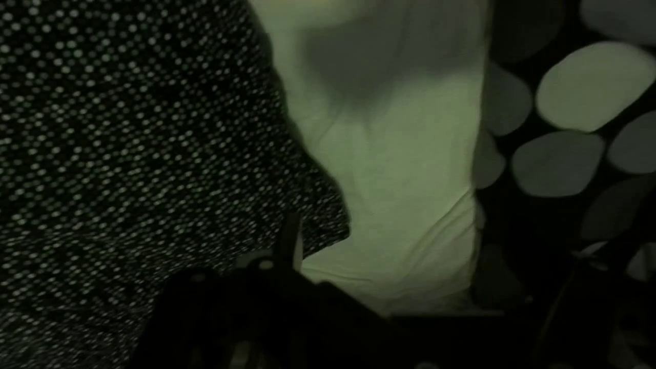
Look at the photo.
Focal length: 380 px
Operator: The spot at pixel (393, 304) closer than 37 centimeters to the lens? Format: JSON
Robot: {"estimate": false}
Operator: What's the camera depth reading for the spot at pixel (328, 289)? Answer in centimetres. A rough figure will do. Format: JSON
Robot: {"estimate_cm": 10}
